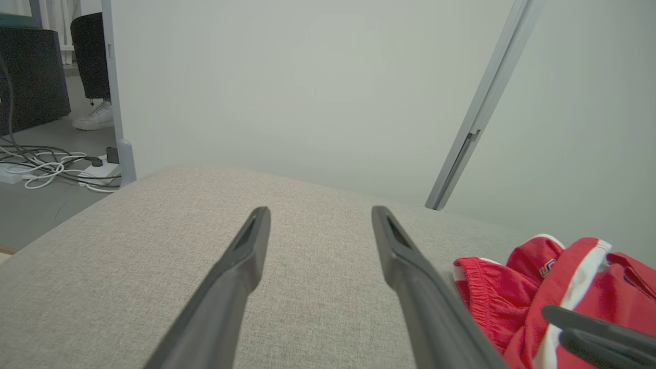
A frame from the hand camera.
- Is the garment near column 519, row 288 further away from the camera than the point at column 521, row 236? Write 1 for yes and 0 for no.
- 0
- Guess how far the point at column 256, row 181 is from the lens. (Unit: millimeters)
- Approximately 447 millimeters.
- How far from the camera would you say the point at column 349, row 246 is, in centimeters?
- Close to 31.8 centimeters.
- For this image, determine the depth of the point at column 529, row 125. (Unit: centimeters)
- 70.9 centimeters from the camera.
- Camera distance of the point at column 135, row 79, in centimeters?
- Depth: 70.9 centimeters.
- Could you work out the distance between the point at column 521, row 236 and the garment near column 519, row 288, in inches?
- It's about 11.4 inches.
